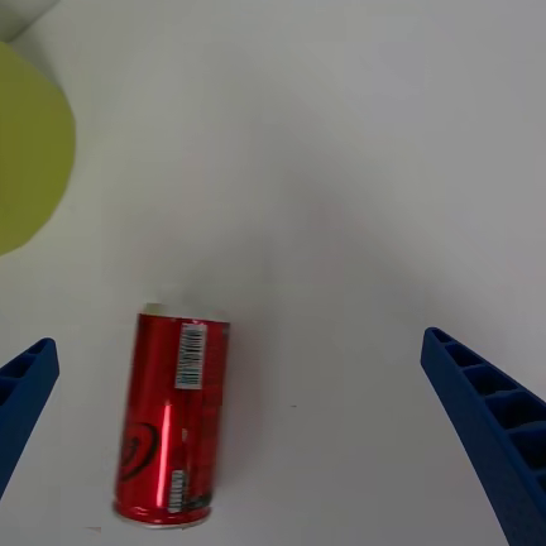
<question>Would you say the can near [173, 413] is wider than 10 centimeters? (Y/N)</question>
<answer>N</answer>
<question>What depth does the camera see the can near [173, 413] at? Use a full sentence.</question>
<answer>Seen from the camera, the can near [173, 413] lies at a depth of 0.246 meters.</answer>
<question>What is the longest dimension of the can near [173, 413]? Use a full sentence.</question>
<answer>The overall length of the can near [173, 413] works out to 0.100 meters.</answer>
